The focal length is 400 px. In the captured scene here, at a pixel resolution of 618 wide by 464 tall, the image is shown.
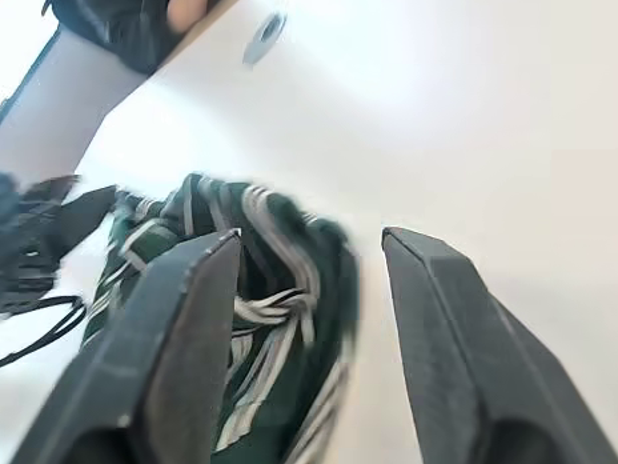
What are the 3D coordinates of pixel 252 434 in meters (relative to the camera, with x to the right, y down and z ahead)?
(-0.020, 0.070, 0.141)

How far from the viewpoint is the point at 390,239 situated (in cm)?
9.5

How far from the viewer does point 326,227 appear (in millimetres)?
173

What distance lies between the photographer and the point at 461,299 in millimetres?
65

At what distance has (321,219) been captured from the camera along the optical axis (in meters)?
0.18

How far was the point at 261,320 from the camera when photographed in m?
0.17

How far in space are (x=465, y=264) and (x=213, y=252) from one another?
0.157 ft

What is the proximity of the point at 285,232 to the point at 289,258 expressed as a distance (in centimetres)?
1.2

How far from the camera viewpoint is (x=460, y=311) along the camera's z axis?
0.06 metres

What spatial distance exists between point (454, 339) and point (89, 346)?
0.176 ft

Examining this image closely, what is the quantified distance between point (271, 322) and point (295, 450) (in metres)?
0.05

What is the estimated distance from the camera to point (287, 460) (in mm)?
134

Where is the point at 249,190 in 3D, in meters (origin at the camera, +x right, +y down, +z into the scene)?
(-0.029, -0.020, 0.194)

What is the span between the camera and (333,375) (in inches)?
5.46

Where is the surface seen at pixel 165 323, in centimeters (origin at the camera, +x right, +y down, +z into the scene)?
(-2.2, 1.4, 6.0)

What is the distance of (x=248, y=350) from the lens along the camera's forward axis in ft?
0.54
